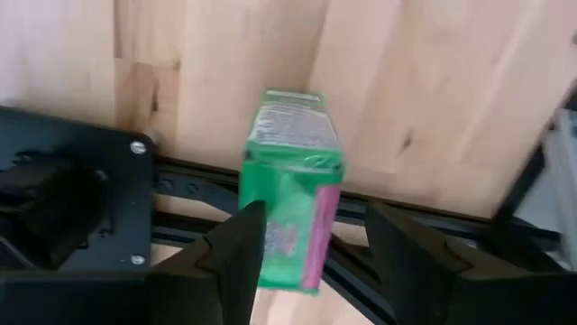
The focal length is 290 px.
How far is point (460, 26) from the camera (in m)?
0.201
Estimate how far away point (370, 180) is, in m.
0.251
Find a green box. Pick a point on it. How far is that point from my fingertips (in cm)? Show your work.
Where the fingertips would meet: at (317, 216), depth ≈ 11.0 cm
Green box: at (288, 176), depth ≈ 10.9 cm
Forward = object depth - fingertip depth = 10.9 - 11.0 = -0.1 cm
Right of the fingertips ≈ -1.1 cm
Down from the fingertips ≈ -1.5 cm
Straight-line distance = sqrt(forward^2 + right^2 + down^2) = sqrt((-0.1)^2 + (-1.1)^2 + (-1.5)^2) = 1.9 cm
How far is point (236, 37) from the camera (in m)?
0.198
